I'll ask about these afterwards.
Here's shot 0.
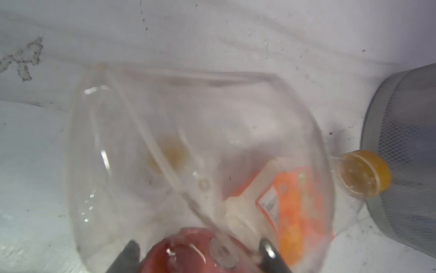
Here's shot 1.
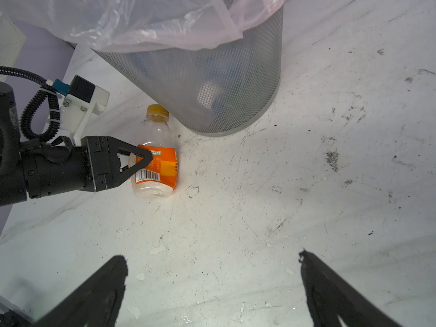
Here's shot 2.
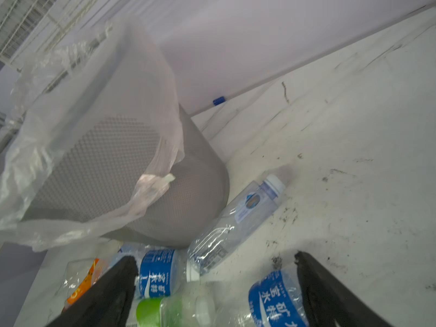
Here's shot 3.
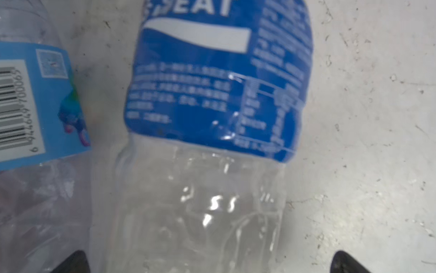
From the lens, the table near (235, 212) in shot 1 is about 28.3 cm away.
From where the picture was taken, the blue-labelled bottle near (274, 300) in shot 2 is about 20.1 cm away.
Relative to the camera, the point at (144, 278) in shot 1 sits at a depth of 30.2 cm.
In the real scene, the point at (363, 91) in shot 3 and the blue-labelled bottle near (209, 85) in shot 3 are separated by 9.5 cm, point to point.
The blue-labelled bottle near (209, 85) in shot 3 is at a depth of 6.2 cm.
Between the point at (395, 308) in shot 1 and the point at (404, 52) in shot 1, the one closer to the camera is the point at (395, 308) in shot 1.
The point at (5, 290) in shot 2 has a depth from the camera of 54.8 cm.
